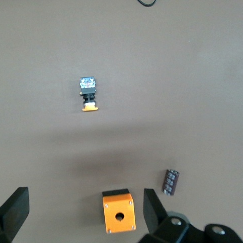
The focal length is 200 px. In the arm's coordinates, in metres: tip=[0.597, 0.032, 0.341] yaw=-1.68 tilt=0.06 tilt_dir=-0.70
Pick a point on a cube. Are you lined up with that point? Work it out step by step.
Cube: at (118, 211)
Spot straight below the gripper: (91, 136)
Offset right in the image ≈ 0.064 m
Offset up in the image ≈ -0.174 m
Image right, in the arm's axes = (cos(yaw), sin(yaw)) = (cos(-1.68), sin(-1.68)) = (-0.109, -0.994)
Image up, in the arm's axes = (-sin(yaw), cos(yaw)) = (0.994, -0.109)
Move = offset right · image right + offset up · image up = 0.064 · (-0.109, -0.994) + (-0.174) · (0.994, -0.109) = (-0.180, -0.045) m
New position = tip + move = (0.597, 0.032) + (-0.180, -0.045) = (0.417, -0.013) m
Length of the move = √((-0.180)² + (-0.045)²) = 0.186 m
Lined up (within 0.02 m)? 0.186 ≥ 0.02, so no
